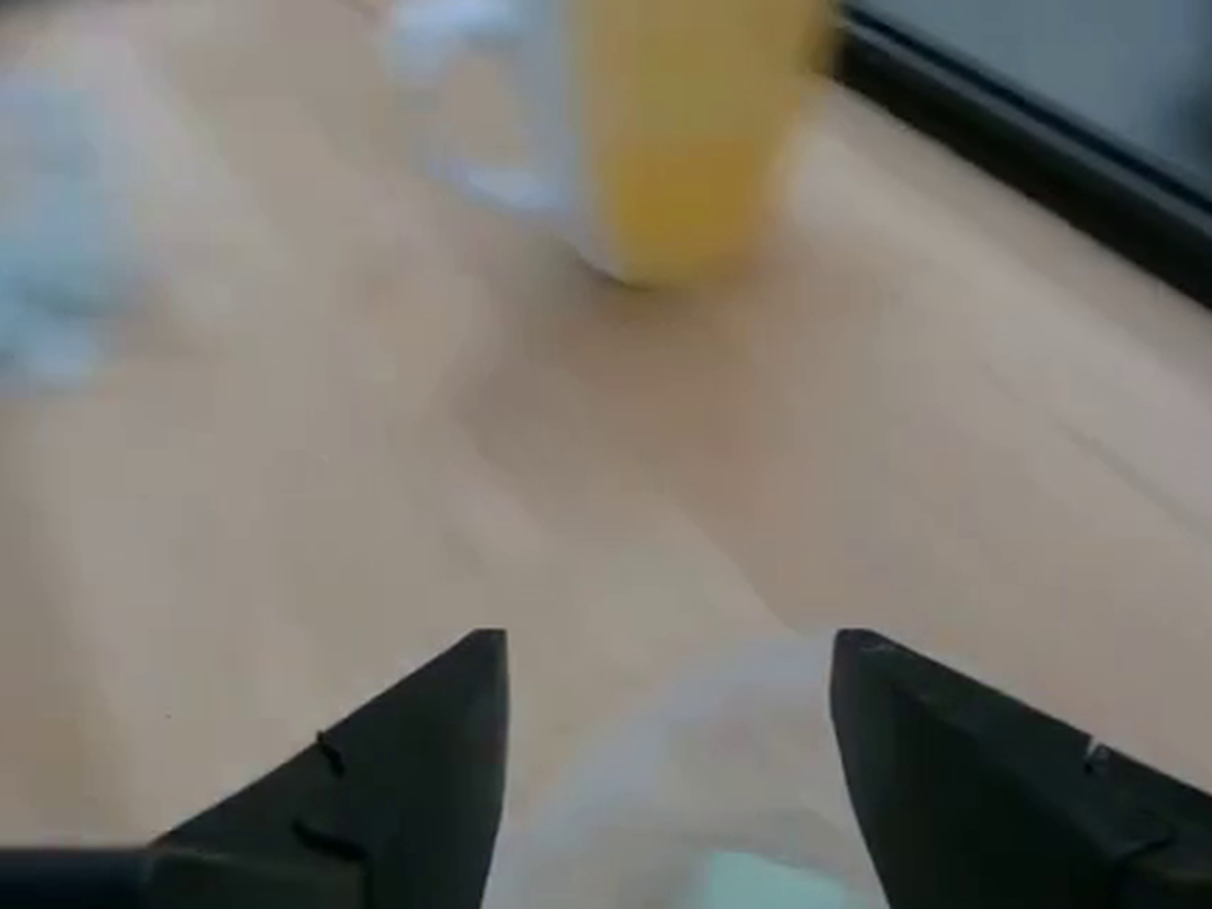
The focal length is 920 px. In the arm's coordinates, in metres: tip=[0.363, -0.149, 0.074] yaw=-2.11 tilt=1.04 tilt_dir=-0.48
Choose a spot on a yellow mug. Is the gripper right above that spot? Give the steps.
Yellow mug: at (666, 82)
Where the gripper would land: (673, 884)
Offset right in the picture ≈ 0.008 m
Offset up in the picture ≈ 0.155 m
Picture right, in the arm's axes = (cos(yaw), sin(yaw)) = (cos(-2.11), sin(-2.11)) = (-0.513, -0.858)
Picture up, in the arm's axes = (-sin(yaw), cos(yaw)) = (0.858, -0.513)
Move = offset right × picture right + offset up × picture up = 0.008 × (-0.513, -0.858) + 0.155 × (0.858, -0.513) = (0.129, -0.086) m
Target = tip + move = (0.363, -0.149) + (0.129, -0.086) = (0.492, -0.235) m
Distance to move = √(0.129² + (-0.086)²) = 0.155 m
Lined up (within 0.02 m)? 0.155 ≥ 0.02, so no
